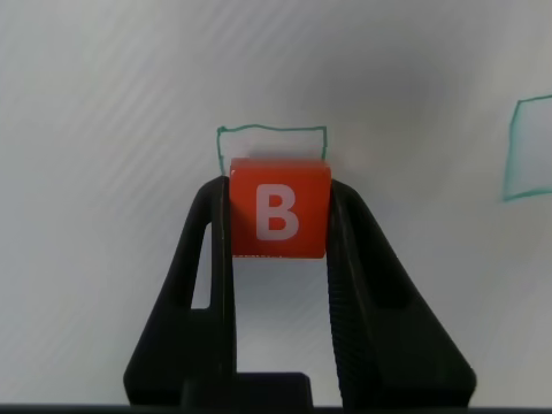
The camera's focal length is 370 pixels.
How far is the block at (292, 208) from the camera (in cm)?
11.1
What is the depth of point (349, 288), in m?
0.086
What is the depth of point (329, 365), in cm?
17.8
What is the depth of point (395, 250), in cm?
15.5
